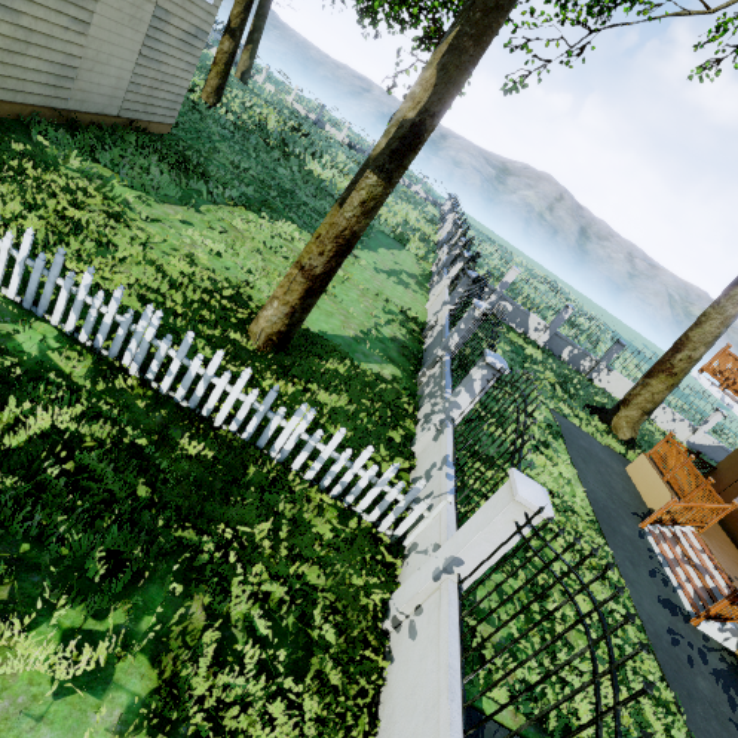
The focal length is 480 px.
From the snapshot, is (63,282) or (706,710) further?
(706,710)

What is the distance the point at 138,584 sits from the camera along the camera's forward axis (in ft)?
14.8

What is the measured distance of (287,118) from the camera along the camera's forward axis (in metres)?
36.9

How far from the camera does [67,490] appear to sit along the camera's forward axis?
14.8ft

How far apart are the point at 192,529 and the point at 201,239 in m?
7.14

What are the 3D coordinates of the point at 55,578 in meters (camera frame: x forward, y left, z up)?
(3.96, 2.61, -1.74)

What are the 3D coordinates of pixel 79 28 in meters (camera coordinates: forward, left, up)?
(10.11, 6.38, 7.49)

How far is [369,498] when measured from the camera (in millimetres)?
6393

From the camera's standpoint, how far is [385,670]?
522 centimetres

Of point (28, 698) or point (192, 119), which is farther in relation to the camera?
point (192, 119)

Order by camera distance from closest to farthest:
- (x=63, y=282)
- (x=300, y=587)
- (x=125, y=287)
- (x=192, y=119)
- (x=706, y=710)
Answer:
(x=300, y=587), (x=63, y=282), (x=125, y=287), (x=706, y=710), (x=192, y=119)

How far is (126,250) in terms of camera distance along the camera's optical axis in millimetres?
8415

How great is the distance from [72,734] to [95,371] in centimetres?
377

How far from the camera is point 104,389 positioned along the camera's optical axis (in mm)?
5765

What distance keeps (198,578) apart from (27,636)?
1.48 m

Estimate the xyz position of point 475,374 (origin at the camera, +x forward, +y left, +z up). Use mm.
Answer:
(7828, -1746, -87)

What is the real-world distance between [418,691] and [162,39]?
1579 cm

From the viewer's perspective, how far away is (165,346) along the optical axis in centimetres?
591

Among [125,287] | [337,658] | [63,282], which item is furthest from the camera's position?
[125,287]

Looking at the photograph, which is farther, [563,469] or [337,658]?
[563,469]

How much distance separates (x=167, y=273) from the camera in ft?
27.8

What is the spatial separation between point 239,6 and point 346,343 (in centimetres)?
1940

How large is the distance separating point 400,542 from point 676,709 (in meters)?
5.29
